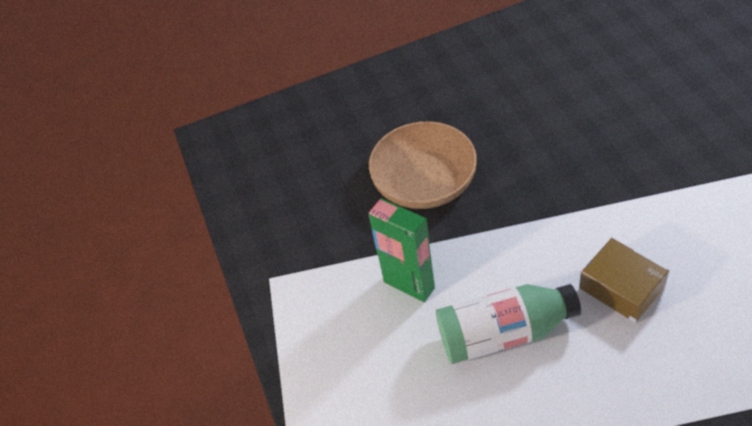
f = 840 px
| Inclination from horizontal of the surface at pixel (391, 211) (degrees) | 0 |
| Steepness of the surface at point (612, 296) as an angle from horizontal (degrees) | 89 |
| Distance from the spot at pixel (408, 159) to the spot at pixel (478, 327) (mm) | 255 |
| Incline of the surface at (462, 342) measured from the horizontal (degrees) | 50 |
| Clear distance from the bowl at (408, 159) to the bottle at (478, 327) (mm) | 126 |
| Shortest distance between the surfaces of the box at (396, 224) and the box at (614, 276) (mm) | 136 |
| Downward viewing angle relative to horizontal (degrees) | 51 |
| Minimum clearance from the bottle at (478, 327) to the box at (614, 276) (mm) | 18 |
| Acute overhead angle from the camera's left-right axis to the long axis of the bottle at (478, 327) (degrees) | 14 |
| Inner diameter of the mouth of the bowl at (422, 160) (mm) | 109 |
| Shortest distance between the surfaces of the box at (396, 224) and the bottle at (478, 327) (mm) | 30 |
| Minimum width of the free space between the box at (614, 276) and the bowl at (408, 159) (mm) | 151 |
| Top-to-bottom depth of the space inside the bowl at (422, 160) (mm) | 27 |
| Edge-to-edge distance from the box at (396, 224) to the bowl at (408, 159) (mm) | 64 |
